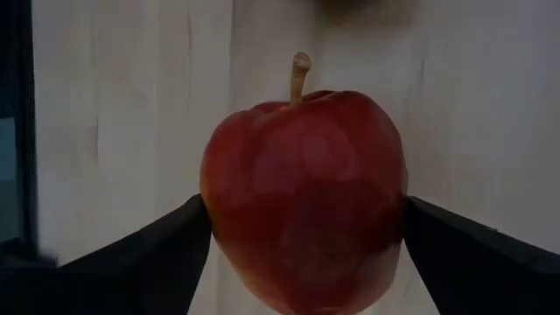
the spot at pixel (347,38)–the apple at pixel (301,183) distance = 0.084 meters
measured depth of the spot at pixel (247,298) = 0.162 meters
estimated depth of the apple at pixel (301,183) = 0.078 meters
further back: the spot at pixel (347,38) or the spot at pixel (369,237) = The spot at pixel (347,38)
depth at the spot at pixel (428,87) = 0.124 meters
the spot at pixel (24,16) camera distance = 0.176 meters
range to the spot at pixel (357,230) = 0.082 meters
the spot at pixel (421,271) depth from viewpoint = 0.093 meters
